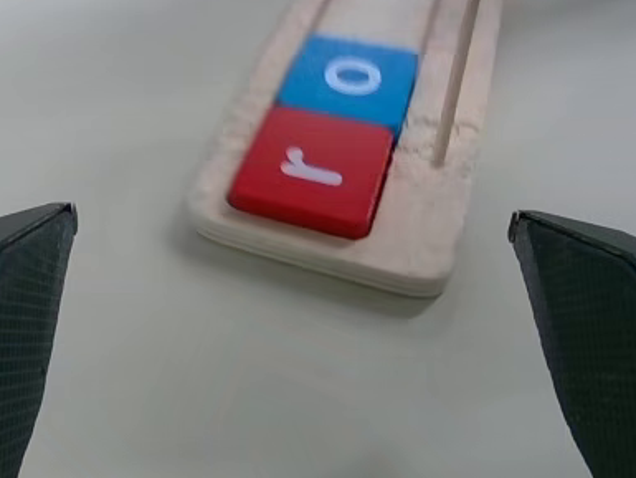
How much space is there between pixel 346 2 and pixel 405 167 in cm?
8.1

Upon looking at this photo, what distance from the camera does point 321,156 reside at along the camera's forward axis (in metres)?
0.165

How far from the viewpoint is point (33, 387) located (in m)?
0.081

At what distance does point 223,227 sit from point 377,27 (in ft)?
0.313

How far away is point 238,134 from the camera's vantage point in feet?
0.571

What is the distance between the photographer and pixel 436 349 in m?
0.148

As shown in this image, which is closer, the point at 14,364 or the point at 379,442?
the point at 14,364

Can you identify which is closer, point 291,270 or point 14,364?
point 14,364

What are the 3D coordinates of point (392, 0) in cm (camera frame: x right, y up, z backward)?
(2.5, 8.2, -22.0)

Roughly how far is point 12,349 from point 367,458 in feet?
0.250

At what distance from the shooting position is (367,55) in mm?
190

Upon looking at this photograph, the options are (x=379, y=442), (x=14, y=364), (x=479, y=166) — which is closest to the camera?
(x=14, y=364)

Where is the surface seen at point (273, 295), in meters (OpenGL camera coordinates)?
(-0.011, -0.013, -0.156)

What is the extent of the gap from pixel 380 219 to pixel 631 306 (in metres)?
0.088

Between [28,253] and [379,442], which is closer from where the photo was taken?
[28,253]

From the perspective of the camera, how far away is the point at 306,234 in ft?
0.516

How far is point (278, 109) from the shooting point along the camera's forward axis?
17.4cm

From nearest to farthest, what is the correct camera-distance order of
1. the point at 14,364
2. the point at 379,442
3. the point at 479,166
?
the point at 14,364, the point at 379,442, the point at 479,166

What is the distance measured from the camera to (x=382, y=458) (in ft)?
0.416

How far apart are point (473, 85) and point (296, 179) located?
0.224 ft

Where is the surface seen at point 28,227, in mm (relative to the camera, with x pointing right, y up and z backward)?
(-38, 1, -81)

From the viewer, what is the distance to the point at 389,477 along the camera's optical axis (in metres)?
0.123

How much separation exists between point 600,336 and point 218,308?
0.091 m
